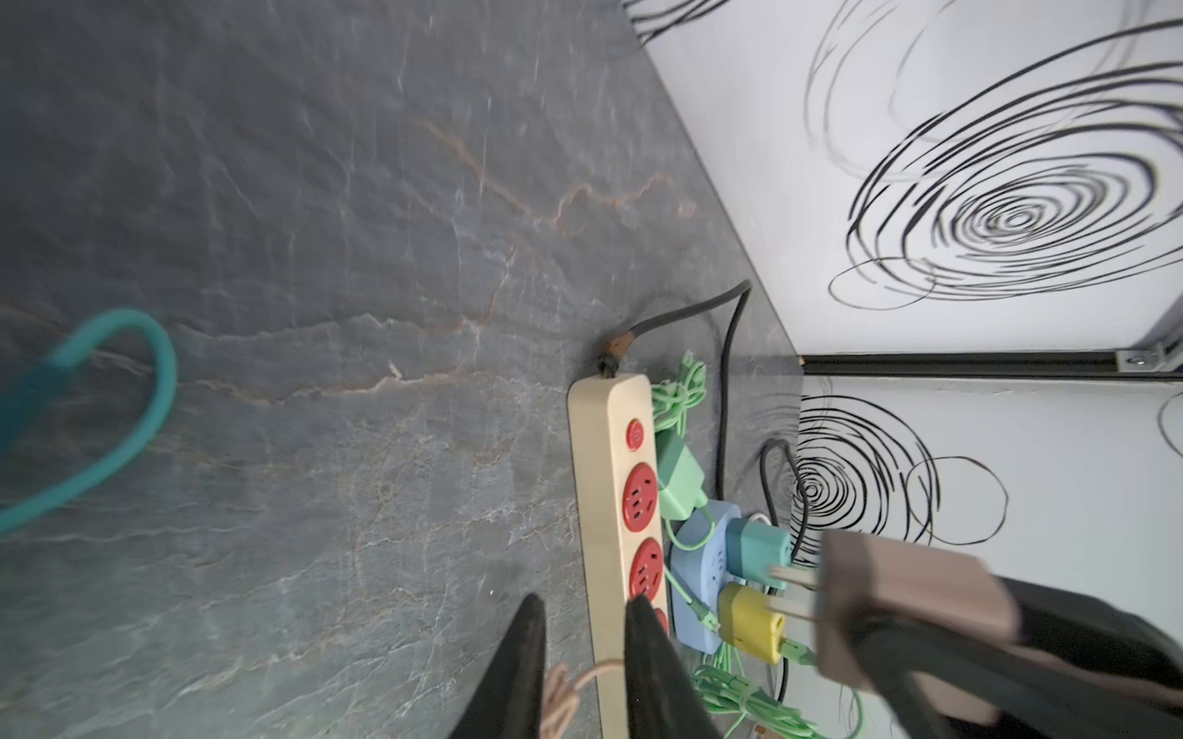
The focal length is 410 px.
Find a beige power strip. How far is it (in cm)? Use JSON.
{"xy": [610, 406], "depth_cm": 22.1}
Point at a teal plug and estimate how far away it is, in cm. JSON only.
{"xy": [679, 473], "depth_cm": 28.4}
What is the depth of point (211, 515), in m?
0.115
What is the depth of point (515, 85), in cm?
20.1
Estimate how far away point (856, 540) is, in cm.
13.5
